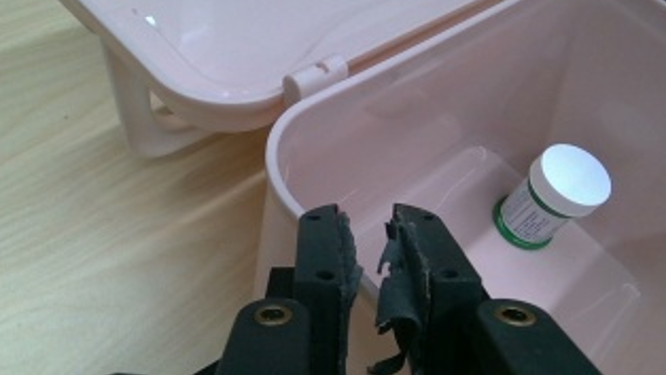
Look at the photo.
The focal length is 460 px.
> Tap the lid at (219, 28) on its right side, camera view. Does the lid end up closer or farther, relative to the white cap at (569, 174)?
farther
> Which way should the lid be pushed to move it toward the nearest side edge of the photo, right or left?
left
